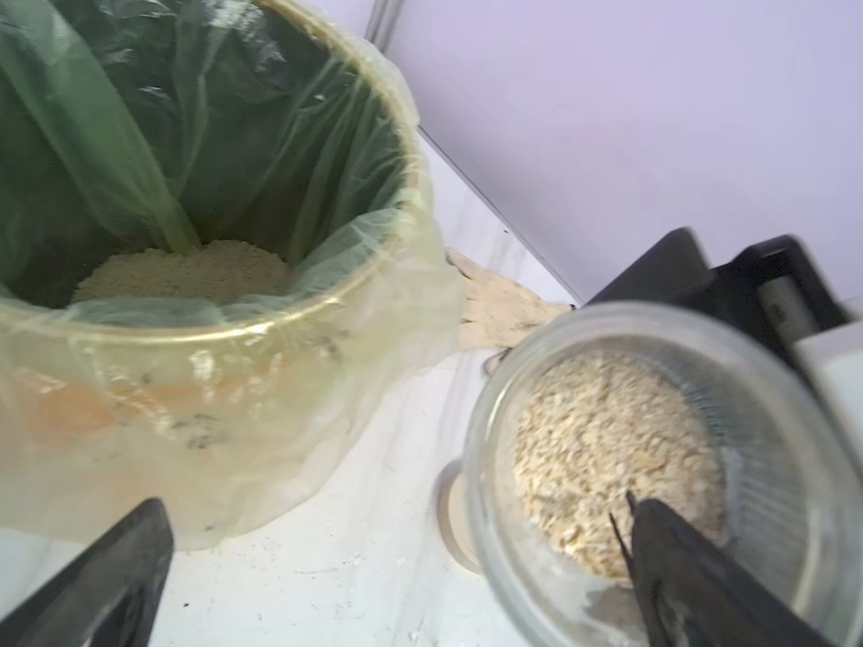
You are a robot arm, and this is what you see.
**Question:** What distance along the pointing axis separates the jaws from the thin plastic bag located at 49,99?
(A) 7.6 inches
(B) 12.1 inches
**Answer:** (A)

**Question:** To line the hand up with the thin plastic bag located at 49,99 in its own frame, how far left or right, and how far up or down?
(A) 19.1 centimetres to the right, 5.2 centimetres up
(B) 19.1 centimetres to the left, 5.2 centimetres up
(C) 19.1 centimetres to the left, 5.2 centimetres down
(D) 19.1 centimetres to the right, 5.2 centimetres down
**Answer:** (B)

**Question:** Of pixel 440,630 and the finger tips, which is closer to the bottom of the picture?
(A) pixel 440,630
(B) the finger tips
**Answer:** (A)

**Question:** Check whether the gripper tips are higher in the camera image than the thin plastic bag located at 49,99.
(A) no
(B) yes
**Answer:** (A)

